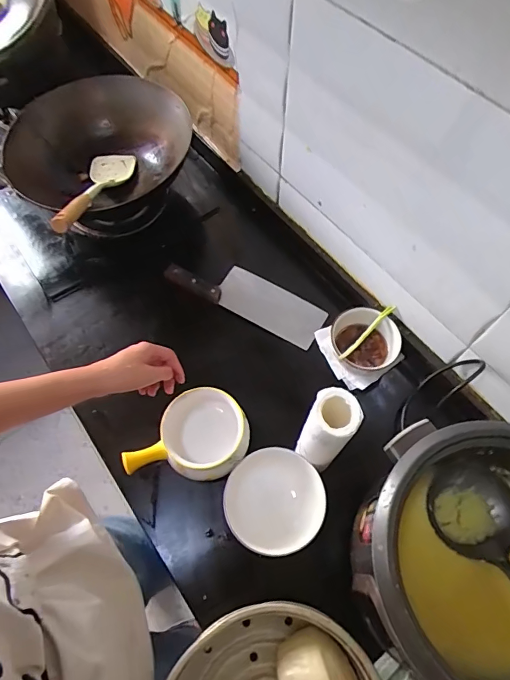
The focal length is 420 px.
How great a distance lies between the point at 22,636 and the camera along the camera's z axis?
31.8 cm

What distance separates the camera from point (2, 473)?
4.689ft

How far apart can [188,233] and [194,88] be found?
28.9cm

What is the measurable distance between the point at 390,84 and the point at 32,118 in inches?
31.50

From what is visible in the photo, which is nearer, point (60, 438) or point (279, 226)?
point (279, 226)

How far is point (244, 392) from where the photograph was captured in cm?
84.5

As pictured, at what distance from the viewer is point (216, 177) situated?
3.202ft

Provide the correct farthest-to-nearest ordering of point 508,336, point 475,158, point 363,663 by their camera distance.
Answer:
point 508,336
point 475,158
point 363,663

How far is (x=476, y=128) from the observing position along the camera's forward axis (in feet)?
1.567

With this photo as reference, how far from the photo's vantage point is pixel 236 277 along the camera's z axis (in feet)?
2.748

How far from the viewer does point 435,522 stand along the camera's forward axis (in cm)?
52.3

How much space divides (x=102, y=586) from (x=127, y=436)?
11.86 inches

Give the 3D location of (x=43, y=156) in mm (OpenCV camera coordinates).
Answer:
(-435, -378, 871)

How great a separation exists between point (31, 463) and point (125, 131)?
1141 millimetres

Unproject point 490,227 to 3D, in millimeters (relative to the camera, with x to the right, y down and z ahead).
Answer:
(302, -144, 542)

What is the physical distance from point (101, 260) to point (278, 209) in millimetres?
374

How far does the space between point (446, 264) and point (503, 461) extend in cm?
27.4

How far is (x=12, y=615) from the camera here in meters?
0.305

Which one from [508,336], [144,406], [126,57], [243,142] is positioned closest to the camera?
[508,336]

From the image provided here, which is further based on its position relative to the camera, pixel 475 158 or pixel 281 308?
pixel 281 308

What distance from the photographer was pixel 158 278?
2.744 ft

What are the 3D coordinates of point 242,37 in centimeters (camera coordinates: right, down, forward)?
(-2.0, -47.5, 66.7)

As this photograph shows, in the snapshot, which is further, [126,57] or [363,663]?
[126,57]
